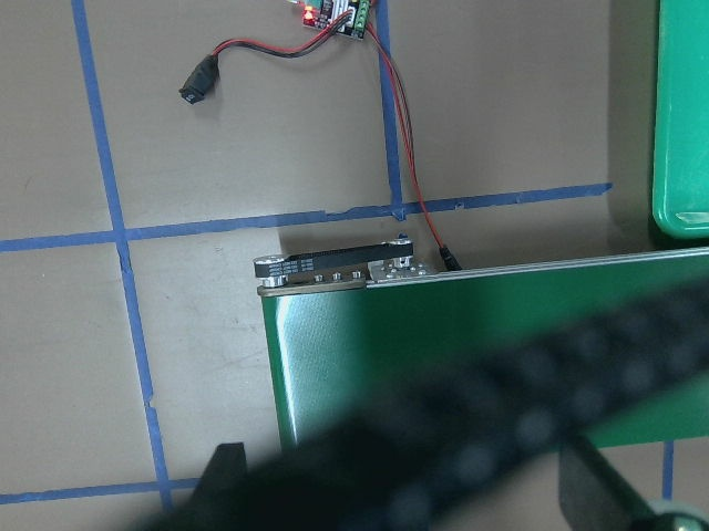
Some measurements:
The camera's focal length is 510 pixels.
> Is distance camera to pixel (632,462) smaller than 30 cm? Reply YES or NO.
NO
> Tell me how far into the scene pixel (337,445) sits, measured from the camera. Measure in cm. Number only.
16.6
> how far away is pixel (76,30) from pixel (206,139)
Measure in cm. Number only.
13.1
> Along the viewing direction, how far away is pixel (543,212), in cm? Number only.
44.3
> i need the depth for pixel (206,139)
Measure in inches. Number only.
16.8
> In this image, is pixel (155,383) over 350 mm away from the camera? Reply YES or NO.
YES
